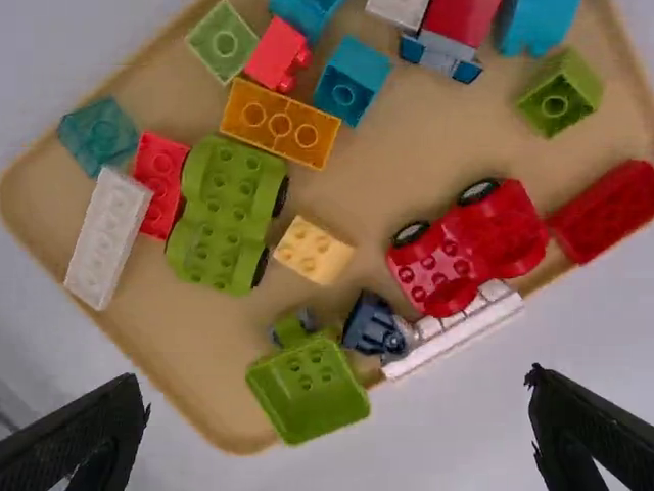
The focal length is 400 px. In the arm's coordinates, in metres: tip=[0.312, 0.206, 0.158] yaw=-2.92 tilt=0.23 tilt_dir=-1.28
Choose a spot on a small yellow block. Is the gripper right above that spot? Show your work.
Small yellow block: at (308, 250)
Where the gripper would land: (340, 246)
Gap right in the picture ≈ -0.021 m
Gap up in the picture ≈ -0.002 m
Picture right, in the arm's axes = (cos(yaw), sin(yaw)) = (cos(-2.92), sin(-2.92)) = (-0.976, -0.220)
Picture up, in the arm's axes = (-sin(yaw), cos(yaw)) = (0.220, -0.976)
Move = gap right * picture right + gap up * picture up = -0.021 * (-0.976, -0.220) + (-0.002) * (0.220, -0.976) = (0.020, 0.007) m
Target = tip + move = (0.312, 0.206) + (0.020, 0.007) = (0.332, 0.213) m
Length of the move = sqrt(0.020^2 + 0.007^2) = 0.021 m
Lined up (within 0.02 m)? 0.021 >= 0.02, so no
